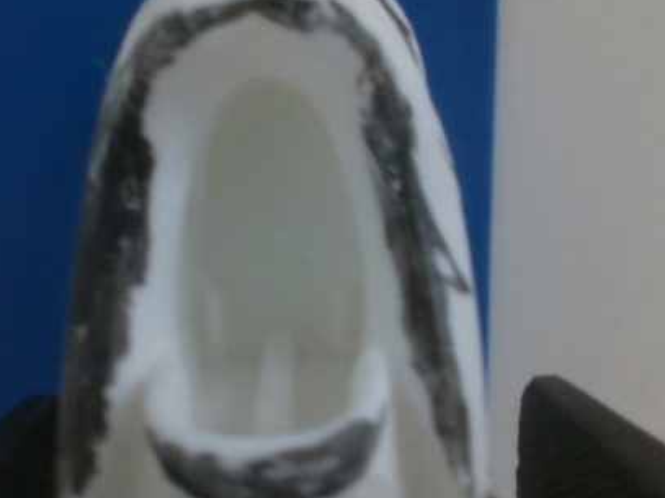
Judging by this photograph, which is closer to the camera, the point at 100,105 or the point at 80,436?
the point at 80,436

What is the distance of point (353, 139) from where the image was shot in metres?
0.131

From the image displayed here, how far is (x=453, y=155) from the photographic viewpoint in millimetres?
137

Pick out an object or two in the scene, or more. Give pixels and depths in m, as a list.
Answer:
- shoe [276, 209]: 0.134 m

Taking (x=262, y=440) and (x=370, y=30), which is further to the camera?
(x=370, y=30)

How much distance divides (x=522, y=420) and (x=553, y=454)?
0.013 m

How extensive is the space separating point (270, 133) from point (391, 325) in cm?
4.1

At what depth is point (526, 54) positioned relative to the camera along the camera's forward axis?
136 millimetres

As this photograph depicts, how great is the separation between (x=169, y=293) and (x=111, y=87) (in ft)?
0.137

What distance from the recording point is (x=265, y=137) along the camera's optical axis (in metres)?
0.131

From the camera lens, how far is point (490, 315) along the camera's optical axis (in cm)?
14.2

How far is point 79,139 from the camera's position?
14.7 cm

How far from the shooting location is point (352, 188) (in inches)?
5.25

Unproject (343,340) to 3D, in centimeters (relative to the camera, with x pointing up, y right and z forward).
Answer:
(-1.7, 0.2, 13.6)

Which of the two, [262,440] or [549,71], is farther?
[549,71]

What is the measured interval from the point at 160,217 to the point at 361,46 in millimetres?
46

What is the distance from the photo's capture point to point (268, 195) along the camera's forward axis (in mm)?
133

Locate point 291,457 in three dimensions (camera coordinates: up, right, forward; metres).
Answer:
(-0.029, -0.006, 0.103)
